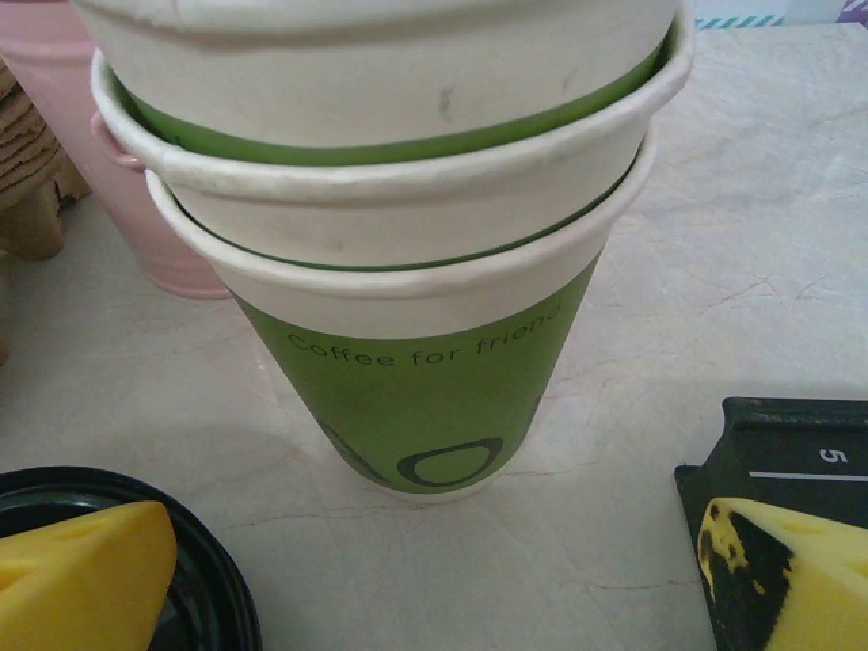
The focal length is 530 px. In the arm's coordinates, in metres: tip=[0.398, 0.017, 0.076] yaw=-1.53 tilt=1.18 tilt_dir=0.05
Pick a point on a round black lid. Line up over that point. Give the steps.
Round black lid: pixel (209, 613)
Spot straight below the gripper: (445, 618)
Gap right in the picture ≈ -0.048 m
Gap up in the picture ≈ -0.007 m
Picture right, in the arm's axes = (cos(yaw), sin(yaw)) = (cos(-1.53), sin(-1.53)) = (0.041, -0.999)
Picture up, in the arm's axes = (-sin(yaw), cos(yaw)) = (0.999, 0.041)
Move = gap right * picture right + gap up * picture up = -0.048 * (0.041, -0.999) + (-0.007) * (0.999, 0.041) = (-0.009, 0.048) m
Target = tip + move = (0.398, 0.017) + (-0.009, 0.048) = (0.389, 0.065) m
Length of the move = sqrt((-0.009)^2 + 0.048^2) = 0.049 m
Lined up before the move (within 0.02 m)? 0.049 >= 0.02, so no
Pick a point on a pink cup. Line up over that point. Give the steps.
Pink cup: pixel (46, 46)
Spot straight below the gripper: (445, 618)
Gap right in the picture ≈ -0.103 m
Gap up in the picture ≈ 0.118 m
Picture right, in the arm's axes = (cos(yaw), sin(yaw)) = (cos(-1.53), sin(-1.53)) = (0.041, -0.999)
Picture up, in the arm's axes = (-sin(yaw), cos(yaw)) = (0.999, 0.041)
Move = gap right * picture right + gap up * picture up = -0.103 * (0.041, -0.999) + 0.118 * (0.999, 0.041) = (0.114, 0.108) m
Target = tip + move = (0.398, 0.017) + (0.114, 0.108) = (0.512, 0.125) m
Length of the move = sqrt(0.114^2 + 0.108^2) = 0.157 m
Lined up before the move (within 0.02 m)? 0.157 >= 0.02, so no
